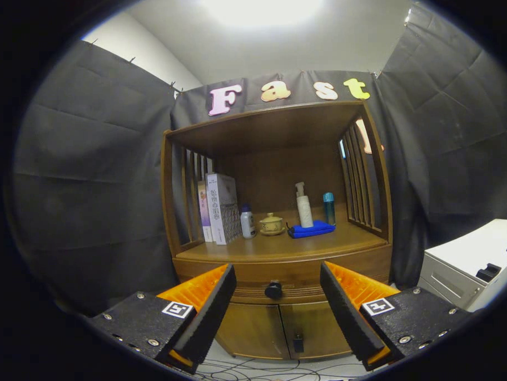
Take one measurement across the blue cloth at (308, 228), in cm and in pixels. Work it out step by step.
True span ≈ 13.6 cm
Edge pixels: (288, 232), (330, 225)
Span in pixels = √((330 − 288)² + (232 − 225)²) = 43 px
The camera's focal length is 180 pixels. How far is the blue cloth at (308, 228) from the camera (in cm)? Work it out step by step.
Depth = focal length × true span ÷ span in pixels = 180 × 13.6 ÷ 43 = 56.9 cm
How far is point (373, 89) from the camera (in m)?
1.206
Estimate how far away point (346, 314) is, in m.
0.070
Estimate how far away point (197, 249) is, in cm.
47.0
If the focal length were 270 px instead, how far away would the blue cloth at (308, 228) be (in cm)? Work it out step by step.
Depth = focal length × true span ÷ span in pixels = 270 × 13.6 ÷ 43 = 85.4 cm
